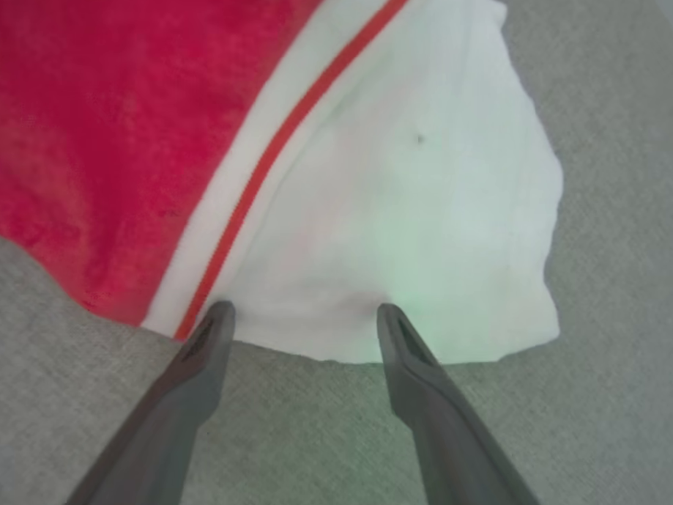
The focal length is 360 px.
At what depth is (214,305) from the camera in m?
0.101

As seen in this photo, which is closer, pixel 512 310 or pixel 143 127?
pixel 143 127

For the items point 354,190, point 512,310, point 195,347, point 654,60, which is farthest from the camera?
point 654,60

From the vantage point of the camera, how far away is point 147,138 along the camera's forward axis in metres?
0.089

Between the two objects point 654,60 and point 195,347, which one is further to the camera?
point 654,60

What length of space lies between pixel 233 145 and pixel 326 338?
0.063 m

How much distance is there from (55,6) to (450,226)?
0.123 meters

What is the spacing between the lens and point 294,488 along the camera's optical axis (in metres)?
0.112

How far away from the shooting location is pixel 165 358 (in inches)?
3.86

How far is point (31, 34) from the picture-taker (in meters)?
0.080

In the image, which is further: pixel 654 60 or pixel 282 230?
pixel 654 60

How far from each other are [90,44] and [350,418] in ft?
0.423

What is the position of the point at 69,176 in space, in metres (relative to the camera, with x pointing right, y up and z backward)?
(-0.067, 0.019, -0.084)

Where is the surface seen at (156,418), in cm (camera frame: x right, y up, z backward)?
(-3.3, -3.1, -6.4)

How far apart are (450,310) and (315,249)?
0.050 meters

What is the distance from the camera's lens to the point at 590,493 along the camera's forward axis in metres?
0.157

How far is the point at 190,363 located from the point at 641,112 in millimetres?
207

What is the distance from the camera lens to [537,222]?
0.424 ft

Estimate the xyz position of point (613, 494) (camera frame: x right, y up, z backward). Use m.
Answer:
(0.119, -0.104, -0.163)

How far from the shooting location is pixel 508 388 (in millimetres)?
137

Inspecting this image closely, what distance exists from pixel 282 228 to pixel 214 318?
0.103 feet

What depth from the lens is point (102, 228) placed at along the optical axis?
8.8 cm

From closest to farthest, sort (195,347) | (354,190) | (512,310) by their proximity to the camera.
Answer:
(195,347) < (354,190) < (512,310)
